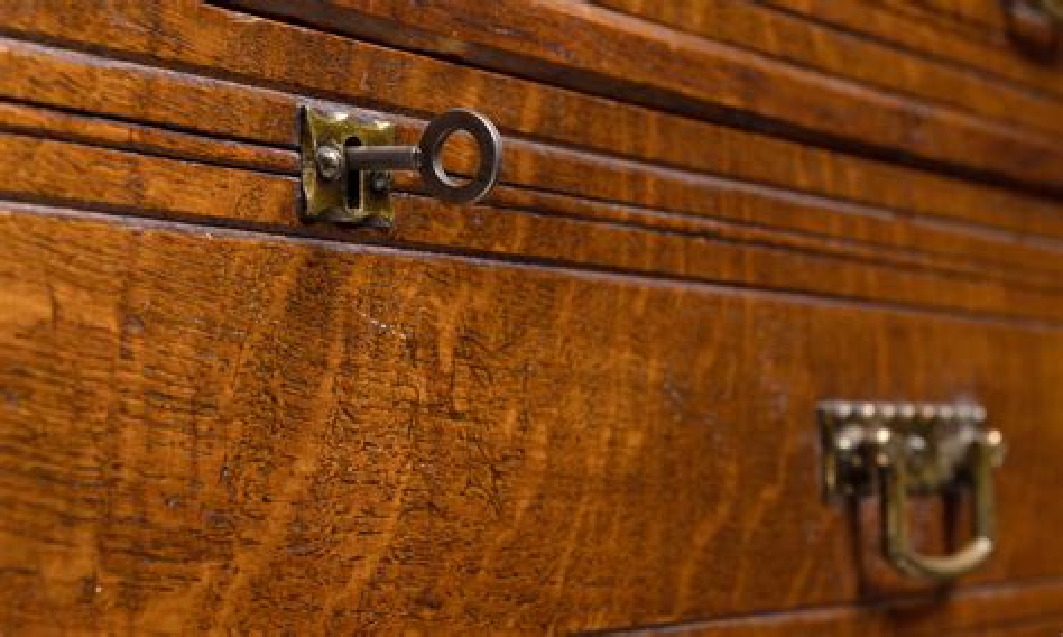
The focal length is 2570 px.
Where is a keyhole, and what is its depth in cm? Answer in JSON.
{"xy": [353, 178], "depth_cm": 74.3}
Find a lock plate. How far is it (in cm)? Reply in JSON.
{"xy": [335, 176], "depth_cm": 73.5}
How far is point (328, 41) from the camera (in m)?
0.742
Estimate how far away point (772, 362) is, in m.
0.904
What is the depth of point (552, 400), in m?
0.809
